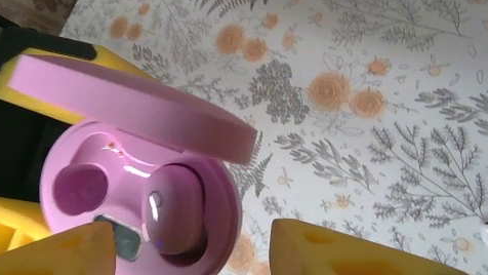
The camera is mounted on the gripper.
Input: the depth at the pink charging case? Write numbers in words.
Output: seven centimetres
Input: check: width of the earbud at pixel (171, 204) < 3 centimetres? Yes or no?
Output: yes
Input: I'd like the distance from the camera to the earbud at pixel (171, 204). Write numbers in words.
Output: nine centimetres
